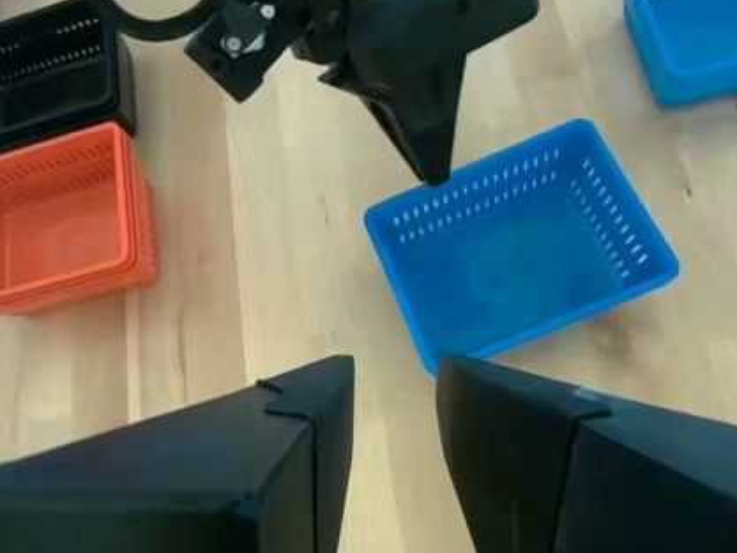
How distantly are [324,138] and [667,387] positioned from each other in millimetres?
310

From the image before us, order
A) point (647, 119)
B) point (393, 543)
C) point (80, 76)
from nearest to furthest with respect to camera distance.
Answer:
point (393, 543)
point (647, 119)
point (80, 76)

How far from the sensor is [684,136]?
0.429m

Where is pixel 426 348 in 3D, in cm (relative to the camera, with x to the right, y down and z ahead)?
(3.7, 4.6, 36.6)

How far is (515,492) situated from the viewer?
73mm

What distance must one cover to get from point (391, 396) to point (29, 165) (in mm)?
328

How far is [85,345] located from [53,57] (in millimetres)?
273

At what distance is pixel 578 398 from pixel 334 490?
0.036 metres

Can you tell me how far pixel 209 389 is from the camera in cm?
41.5

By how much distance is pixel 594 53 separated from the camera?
460mm

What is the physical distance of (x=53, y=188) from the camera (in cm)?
45.8

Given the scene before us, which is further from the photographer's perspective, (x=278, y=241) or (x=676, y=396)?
(x=278, y=241)

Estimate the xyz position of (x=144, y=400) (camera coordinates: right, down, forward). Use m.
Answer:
(-0.168, 0.093, 0.418)

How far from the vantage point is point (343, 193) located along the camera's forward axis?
1.485 feet

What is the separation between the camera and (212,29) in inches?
9.25

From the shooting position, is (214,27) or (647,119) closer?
(214,27)

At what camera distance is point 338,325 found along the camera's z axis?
0.418 metres

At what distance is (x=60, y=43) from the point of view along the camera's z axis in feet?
1.648

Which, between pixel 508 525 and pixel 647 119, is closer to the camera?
pixel 508 525

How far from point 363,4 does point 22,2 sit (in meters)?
0.529

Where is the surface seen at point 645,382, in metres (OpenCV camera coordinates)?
(0.181, 0.070, 0.379)

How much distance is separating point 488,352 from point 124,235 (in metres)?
0.253

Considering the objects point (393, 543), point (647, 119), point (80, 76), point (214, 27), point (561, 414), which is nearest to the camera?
point (561, 414)
